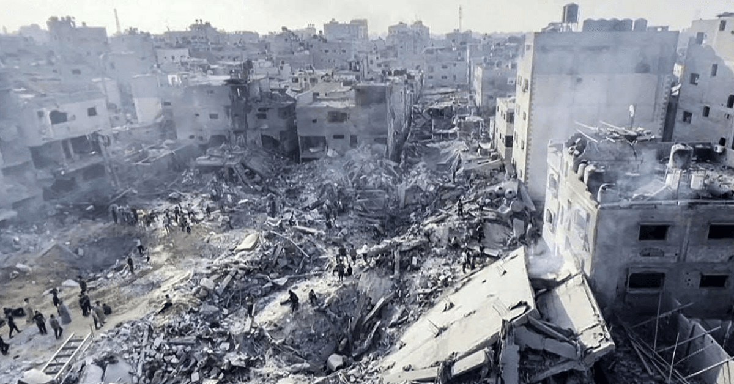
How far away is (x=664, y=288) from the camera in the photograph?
58.7 ft

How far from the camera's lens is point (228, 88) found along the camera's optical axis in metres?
43.1

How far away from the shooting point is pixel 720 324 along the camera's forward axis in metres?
17.0

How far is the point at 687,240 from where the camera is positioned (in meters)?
17.0

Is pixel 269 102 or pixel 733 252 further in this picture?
pixel 269 102

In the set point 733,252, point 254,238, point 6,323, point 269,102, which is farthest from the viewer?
point 269,102

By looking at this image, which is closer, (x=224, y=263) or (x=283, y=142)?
(x=224, y=263)

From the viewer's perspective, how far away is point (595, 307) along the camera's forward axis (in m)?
16.4

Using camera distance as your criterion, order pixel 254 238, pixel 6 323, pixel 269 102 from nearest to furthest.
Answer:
pixel 6 323
pixel 254 238
pixel 269 102

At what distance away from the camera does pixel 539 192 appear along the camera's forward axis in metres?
31.7

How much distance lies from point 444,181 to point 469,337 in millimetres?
20058

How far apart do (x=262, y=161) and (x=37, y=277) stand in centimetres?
1966

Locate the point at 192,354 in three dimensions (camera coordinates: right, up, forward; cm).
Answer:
(-669, -624, 1862)

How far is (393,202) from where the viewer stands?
113ft

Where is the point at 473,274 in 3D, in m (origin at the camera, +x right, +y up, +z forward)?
(4.92, -3.79, 22.41)

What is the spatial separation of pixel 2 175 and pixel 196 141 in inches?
612

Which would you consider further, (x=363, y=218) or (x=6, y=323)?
(x=363, y=218)

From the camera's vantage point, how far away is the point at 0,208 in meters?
31.9

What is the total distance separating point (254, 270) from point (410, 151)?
24157 mm

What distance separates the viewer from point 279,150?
45.0 metres

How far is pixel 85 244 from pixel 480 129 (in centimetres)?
3441

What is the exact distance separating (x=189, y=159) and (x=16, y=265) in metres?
19.5

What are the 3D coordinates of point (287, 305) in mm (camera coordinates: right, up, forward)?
(-3556, -5094, 21828)
